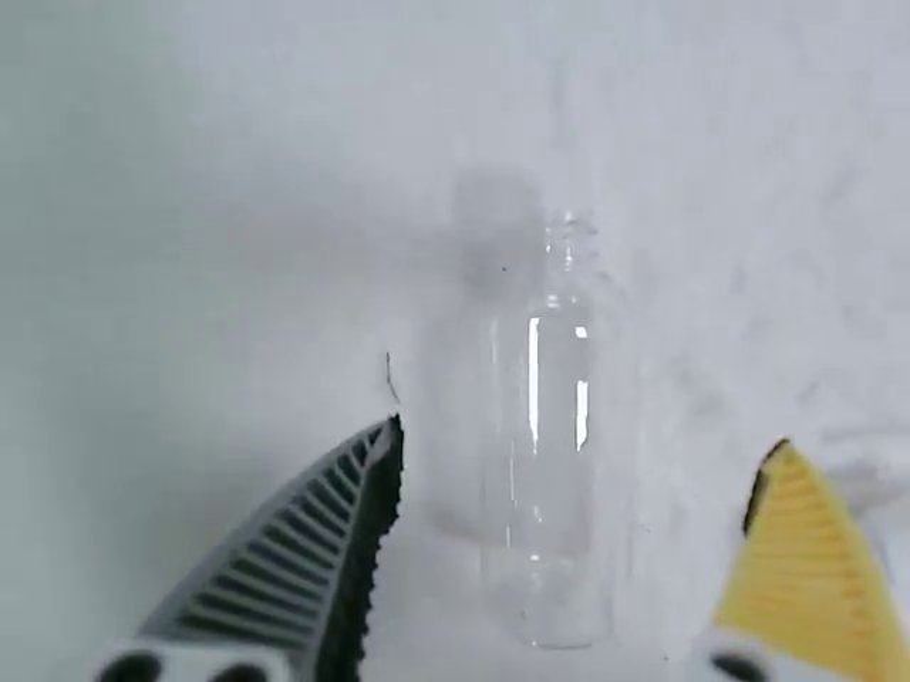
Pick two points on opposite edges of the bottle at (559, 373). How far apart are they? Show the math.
Actual span ≈ 13.6 cm
Opposite edges: (541, 647), (570, 213)
Apparent span = √((570 − 541)² + (647 − 213)²) = 435 px
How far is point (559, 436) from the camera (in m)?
0.19
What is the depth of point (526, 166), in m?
0.17
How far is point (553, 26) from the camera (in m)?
0.16
